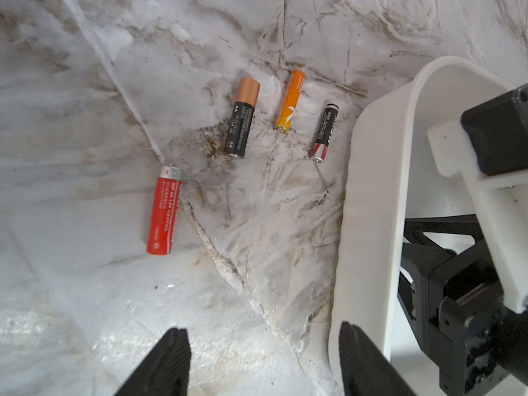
(1) Estimate the sideways and vertical offset of the orange battery located at x=296, y=79 from the gripper's line of sight. Answer in centimetres.
Solution: 2.2 to the right, 6.1 up
(2) sideways move needed to align with the red battery located at x=169, y=182? Answer in centimetres.
Solution: 5.6 to the left
(3) How far forward is the red battery located at x=169, y=182, measured from the fingertips along where the gripper points? Answer in centimetres. Just the number.
Solution: 8.2
(4) Does pointing the jaws straight at the red battery located at x=169, y=182 require an upward or a downward shift in the gripper camera image?
Solution: up
(5) Along the approach direction, how far is the orange battery located at x=296, y=79 past the fingertips? Answer in centimetres. Just the number.
Solution: 14.4
